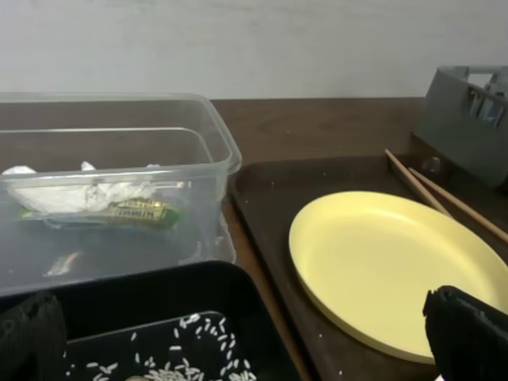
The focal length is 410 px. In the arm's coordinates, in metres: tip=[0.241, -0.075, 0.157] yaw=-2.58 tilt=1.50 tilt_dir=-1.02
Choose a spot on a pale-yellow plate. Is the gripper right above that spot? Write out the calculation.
Pale-yellow plate: pixel (380, 249)
Where the gripper would land: below the picture
Error right in the picture: about 0.149 m
Error up in the picture: about 0.217 m
Picture right, in the arm's axes = (cos(yaw), sin(yaw)) = (cos(-2.58), sin(-2.58)) = (-0.846, -0.533)
Picture up, in the arm's axes = (-sin(yaw), cos(yaw)) = (0.533, -0.846)
Move = error right * picture right + error up * picture up = 0.149 * (-0.846, -0.533) + 0.217 * (0.533, -0.846) = (-0.010, -0.263) m
Goal = tip + move = (0.241, -0.075) + (-0.010, -0.263) = (0.231, -0.338) m
Length of the move = sqrt((-0.010)^2 + (-0.263)^2) = 0.263 m
Lined up (within 0.02 m)? 0.263 >= 0.02, so no
